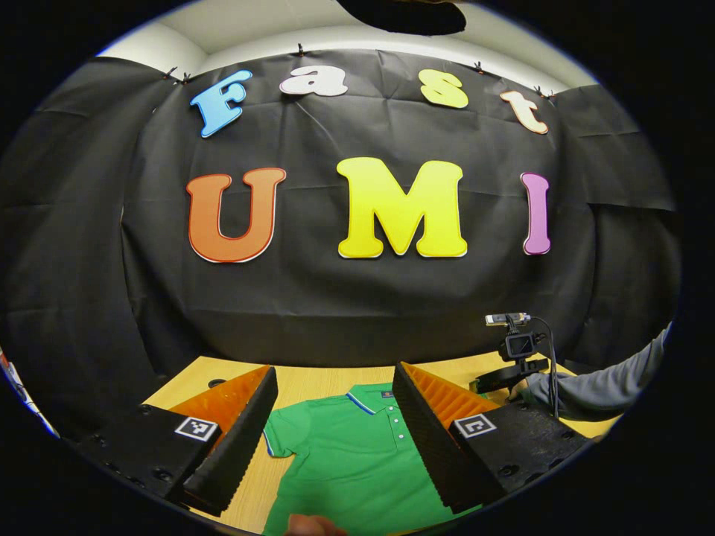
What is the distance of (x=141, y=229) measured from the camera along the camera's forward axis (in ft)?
1.63

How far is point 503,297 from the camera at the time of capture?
608mm

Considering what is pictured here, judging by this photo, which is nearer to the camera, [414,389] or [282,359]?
[414,389]

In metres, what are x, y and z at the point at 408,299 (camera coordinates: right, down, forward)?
(0.132, 0.091, 0.598)

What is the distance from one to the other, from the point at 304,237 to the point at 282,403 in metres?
0.46

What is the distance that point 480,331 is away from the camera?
620 millimetres

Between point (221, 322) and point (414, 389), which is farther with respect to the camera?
point (221, 322)

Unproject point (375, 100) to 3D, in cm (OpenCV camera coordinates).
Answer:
(7.3, -61.8, 59.1)

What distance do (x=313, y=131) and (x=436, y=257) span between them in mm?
537

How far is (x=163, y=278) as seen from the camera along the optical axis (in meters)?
0.53

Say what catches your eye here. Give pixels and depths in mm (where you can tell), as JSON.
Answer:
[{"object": "green polo shirt", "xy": [345, 462]}, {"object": "wooden table", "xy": [307, 384], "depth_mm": 512}, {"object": "grey sleeve", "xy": [595, 391]}]

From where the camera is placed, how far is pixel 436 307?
1.975 feet

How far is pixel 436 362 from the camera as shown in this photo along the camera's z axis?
2.007 ft

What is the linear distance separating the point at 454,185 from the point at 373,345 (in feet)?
1.77

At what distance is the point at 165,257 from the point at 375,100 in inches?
33.88

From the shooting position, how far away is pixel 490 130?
0.60m

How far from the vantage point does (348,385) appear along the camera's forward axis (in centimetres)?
51.2
